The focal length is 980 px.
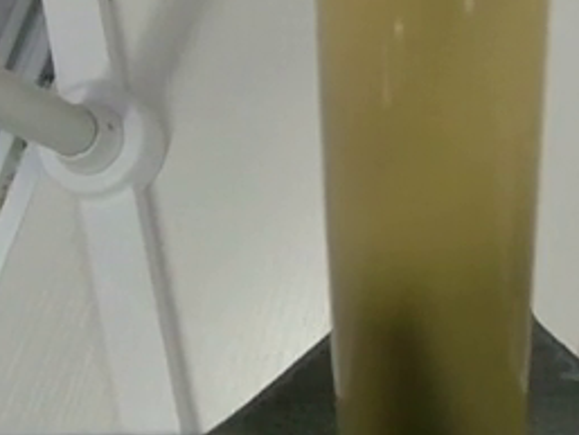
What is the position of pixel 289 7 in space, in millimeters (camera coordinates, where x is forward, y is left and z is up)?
(518, -1, 111)

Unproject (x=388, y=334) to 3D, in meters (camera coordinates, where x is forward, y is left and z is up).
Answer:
(0.062, -0.006, -0.007)

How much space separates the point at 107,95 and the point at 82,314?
112 mm

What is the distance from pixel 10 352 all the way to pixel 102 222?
0.279 feet

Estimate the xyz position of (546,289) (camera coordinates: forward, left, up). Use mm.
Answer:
(473, -127, -36)

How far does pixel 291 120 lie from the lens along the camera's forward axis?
0.51 metres

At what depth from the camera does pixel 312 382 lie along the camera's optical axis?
0.306 feet

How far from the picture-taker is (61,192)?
1.748 feet

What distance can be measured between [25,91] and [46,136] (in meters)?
0.03

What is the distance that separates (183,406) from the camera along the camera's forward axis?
0.50m

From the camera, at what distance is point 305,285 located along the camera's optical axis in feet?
1.64

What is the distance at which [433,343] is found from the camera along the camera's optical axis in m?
0.06

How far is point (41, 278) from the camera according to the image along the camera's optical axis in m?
0.53

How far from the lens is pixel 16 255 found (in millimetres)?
534

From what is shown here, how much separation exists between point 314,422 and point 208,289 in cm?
42.9

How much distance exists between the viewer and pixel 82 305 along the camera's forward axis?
0.52 m
